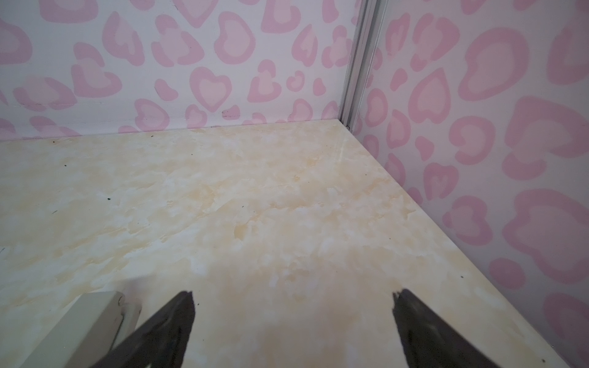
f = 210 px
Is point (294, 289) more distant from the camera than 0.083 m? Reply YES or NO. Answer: YES
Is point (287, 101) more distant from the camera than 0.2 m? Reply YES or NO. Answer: YES
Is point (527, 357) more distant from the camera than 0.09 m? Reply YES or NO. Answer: YES
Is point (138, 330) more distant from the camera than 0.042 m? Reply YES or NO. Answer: YES
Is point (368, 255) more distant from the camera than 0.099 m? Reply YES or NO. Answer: YES
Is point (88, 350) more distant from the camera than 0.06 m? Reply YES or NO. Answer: YES
